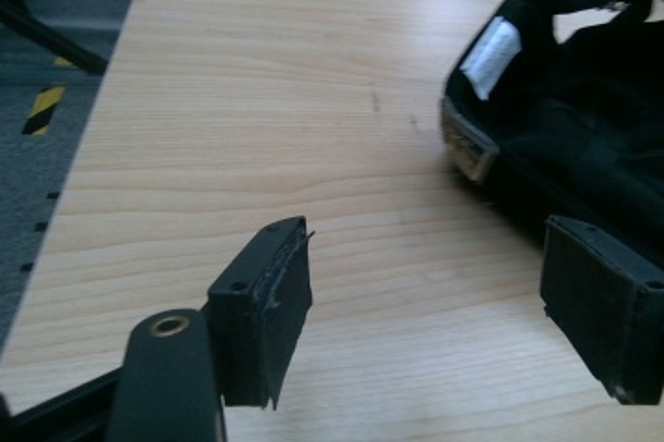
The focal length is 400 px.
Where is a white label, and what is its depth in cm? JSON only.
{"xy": [498, 46], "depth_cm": 16.6}
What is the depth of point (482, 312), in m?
0.168
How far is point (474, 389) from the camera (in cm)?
14.9
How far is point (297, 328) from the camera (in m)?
0.091
